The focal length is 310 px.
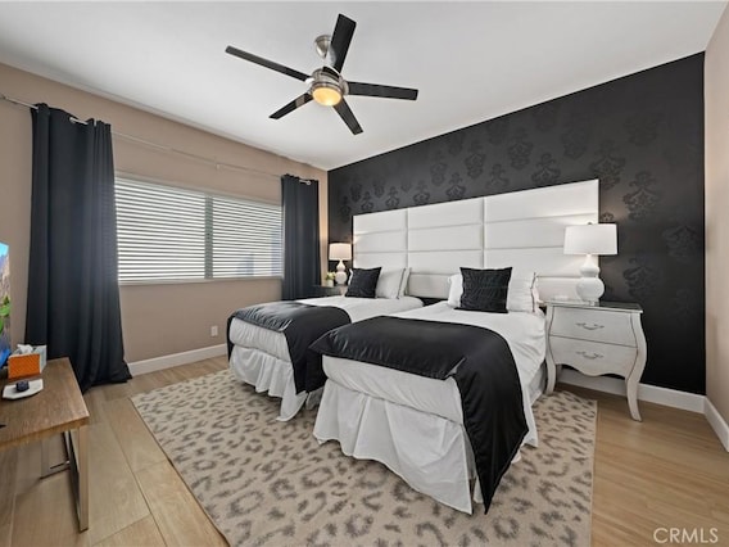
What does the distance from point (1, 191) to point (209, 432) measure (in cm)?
256

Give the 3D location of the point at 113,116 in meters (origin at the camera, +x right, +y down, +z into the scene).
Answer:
(-2.46, -1.54, 3.12)

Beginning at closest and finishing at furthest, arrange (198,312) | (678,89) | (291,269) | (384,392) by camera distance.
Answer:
(384,392) < (678,89) < (198,312) < (291,269)

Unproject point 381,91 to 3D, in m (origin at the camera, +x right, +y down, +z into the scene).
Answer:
(0.12, -1.24, 2.16)

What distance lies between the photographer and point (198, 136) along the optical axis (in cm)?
373

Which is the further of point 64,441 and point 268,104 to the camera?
point 268,104

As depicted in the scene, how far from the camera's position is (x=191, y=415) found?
93.9 inches

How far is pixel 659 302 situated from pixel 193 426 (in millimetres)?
3674

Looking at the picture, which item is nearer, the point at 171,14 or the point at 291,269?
the point at 171,14

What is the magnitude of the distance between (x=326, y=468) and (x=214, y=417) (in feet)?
3.51

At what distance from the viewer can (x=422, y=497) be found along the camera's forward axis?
5.01ft

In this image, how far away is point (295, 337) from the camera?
2.30m

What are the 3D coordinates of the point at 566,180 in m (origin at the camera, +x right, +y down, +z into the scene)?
(1.90, -0.87, 2.93)

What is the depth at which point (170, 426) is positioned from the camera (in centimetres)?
223

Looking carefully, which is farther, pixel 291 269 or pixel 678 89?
pixel 291 269

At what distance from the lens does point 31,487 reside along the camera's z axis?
1645 mm

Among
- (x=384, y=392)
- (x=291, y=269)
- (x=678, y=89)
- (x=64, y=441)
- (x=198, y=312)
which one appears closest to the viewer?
(x=384, y=392)

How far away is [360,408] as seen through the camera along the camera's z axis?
1839 mm

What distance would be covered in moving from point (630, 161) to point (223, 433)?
379 cm

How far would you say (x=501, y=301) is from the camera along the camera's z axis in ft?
8.85

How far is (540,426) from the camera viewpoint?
2.16 m

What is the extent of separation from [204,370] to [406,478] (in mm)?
2602

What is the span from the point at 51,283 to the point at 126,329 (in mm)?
753
